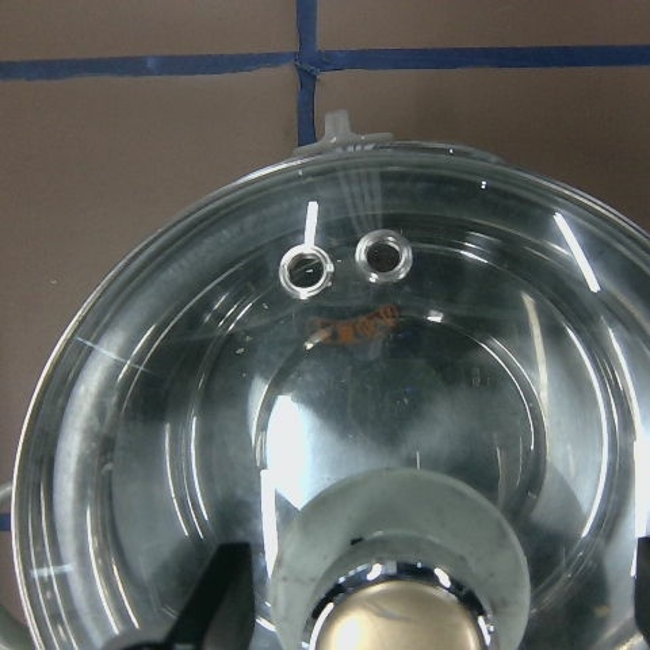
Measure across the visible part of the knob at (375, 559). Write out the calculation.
Actual span ≈ 6.6 cm
Edge pixels: (276, 559), (524, 559)
Span in the image = 524 - 276 = 248 px
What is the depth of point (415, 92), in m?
0.317
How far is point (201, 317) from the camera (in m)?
0.213
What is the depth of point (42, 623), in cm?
20.0
